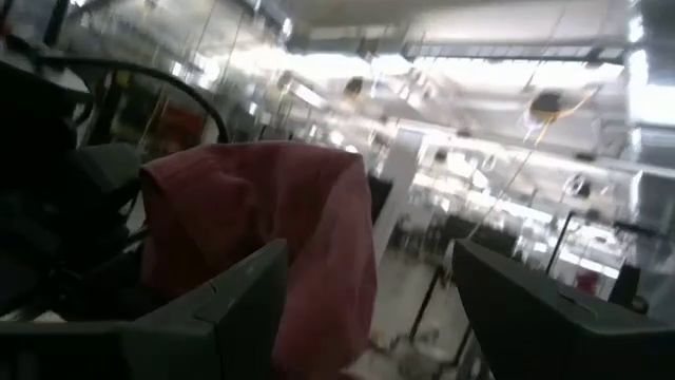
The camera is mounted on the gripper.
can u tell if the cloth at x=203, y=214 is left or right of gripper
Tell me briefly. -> Hmm, left.
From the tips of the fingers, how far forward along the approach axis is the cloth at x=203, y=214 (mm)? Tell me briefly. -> The cloth at x=203, y=214: 95 mm.
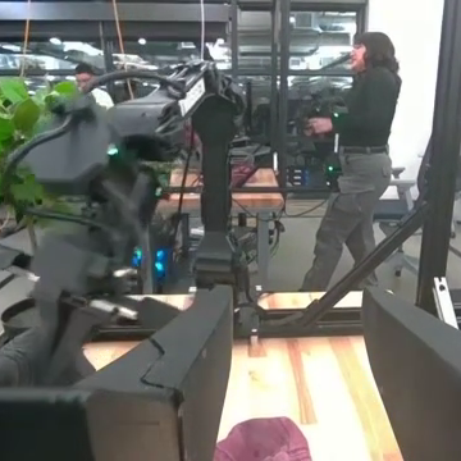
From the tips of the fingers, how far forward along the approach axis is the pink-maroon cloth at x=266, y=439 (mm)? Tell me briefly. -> The pink-maroon cloth at x=266, y=439: 274 mm.
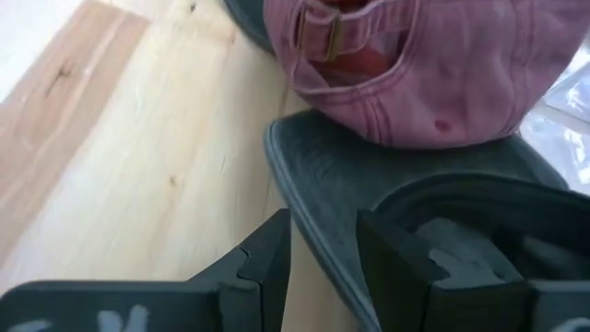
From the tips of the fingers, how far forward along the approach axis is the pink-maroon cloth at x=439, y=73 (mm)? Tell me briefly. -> The pink-maroon cloth: 81 mm.
